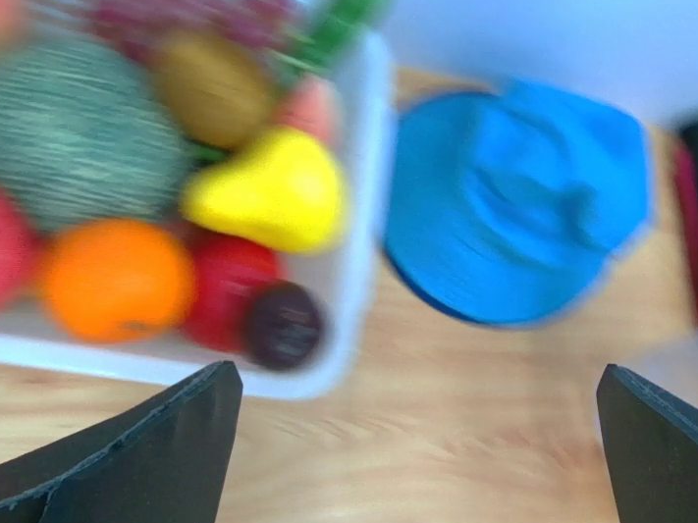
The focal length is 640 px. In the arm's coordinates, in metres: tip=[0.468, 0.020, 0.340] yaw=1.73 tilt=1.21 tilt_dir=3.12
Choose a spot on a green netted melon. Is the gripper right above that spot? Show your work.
Green netted melon: at (66, 130)
Spot straight below the gripper: (219, 453)
Gap right in the image ~ -0.106 m
Gap up in the image ~ 0.146 m
Image right, in the arm's axes = (cos(yaw), sin(yaw)) = (cos(1.73), sin(1.73)) = (-0.159, 0.987)
Image up, in the arm's axes = (-sin(yaw), cos(yaw)) = (-0.987, -0.159)
Move = gap right * image right + gap up * image up = -0.106 * (-0.159, 0.987) + 0.146 * (-0.987, -0.159) = (-0.127, -0.128) m
Target = tip + move = (0.468, 0.020) + (-0.127, -0.128) = (0.341, -0.108) m
Distance to move = sqrt((-0.127)**2 + (-0.128)**2) = 0.180 m
Lined up (within 0.02 m)? 0.180 >= 0.02, so no
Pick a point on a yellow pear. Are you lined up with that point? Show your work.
Yellow pear: at (267, 197)
Spot straight below the gripper: (219, 453)
Gap right in the image ~ -0.004 m
Gap up in the image ~ 0.133 m
Image right, in the arm's axes = (cos(yaw), sin(yaw)) = (cos(1.73), sin(1.73)) = (-0.159, 0.987)
Image up, in the arm's axes = (-sin(yaw), cos(yaw)) = (-0.987, -0.159)
Move = gap right * image right + gap up * image up = -0.004 * (-0.159, 0.987) + 0.133 * (-0.987, -0.159) = (-0.131, -0.025) m
Target = tip + move = (0.468, 0.020) + (-0.131, -0.025) = (0.337, -0.005) m
Distance to move = sqrt((-0.131)**2 + (-0.025)**2) = 0.133 m
Lined up (within 0.02 m)? 0.133 >= 0.02, so no
